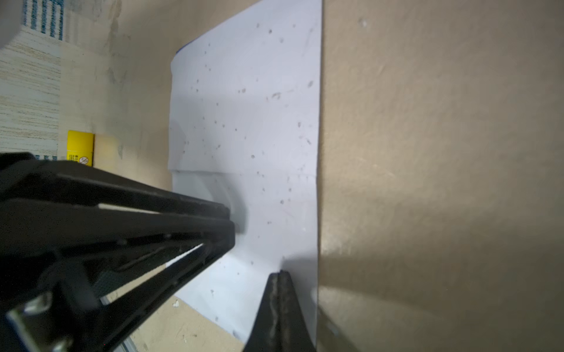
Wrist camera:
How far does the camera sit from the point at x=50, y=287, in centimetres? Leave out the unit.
6.0
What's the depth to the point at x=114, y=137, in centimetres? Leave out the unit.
23.5
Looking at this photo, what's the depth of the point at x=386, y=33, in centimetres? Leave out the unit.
7.3
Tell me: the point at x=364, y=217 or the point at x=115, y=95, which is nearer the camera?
point at x=364, y=217
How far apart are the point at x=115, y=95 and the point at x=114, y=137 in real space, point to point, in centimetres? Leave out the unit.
4.6
